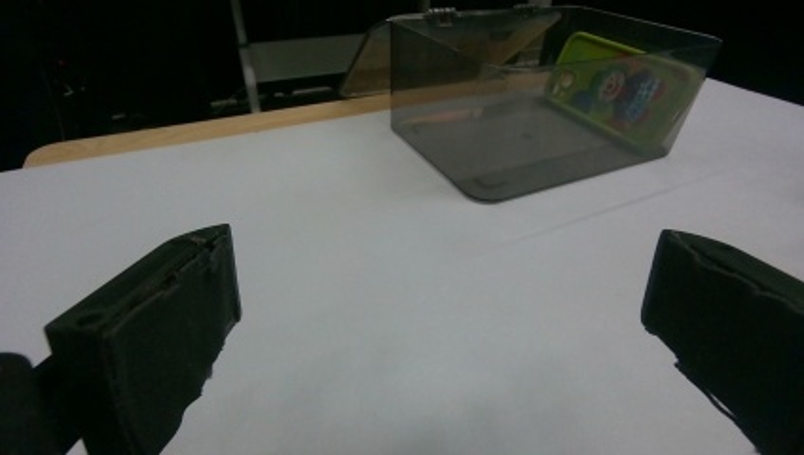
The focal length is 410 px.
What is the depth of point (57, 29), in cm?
133.2
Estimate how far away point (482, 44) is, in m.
0.423
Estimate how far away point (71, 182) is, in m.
0.314
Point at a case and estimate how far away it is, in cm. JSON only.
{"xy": [543, 93], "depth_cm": 26.6}
